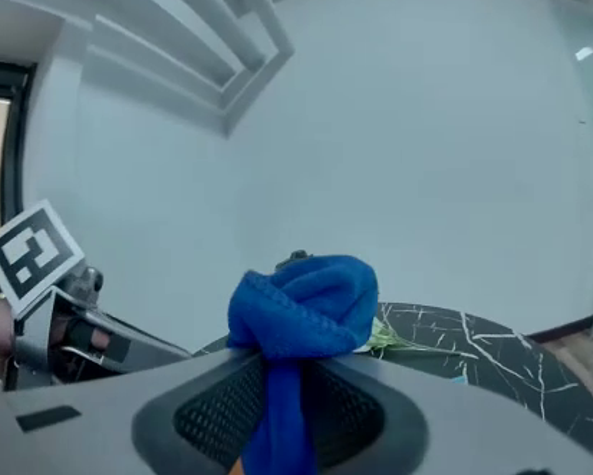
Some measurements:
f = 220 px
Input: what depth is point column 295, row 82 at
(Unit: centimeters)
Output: 113.0 centimeters
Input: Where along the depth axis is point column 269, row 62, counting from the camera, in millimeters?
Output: 1166 millimeters
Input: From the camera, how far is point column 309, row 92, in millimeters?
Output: 1108 millimeters
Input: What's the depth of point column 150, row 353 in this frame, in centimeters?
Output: 13.3 centimeters
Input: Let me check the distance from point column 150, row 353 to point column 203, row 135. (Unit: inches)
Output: 49.4 inches
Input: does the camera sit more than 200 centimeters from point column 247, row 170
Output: no
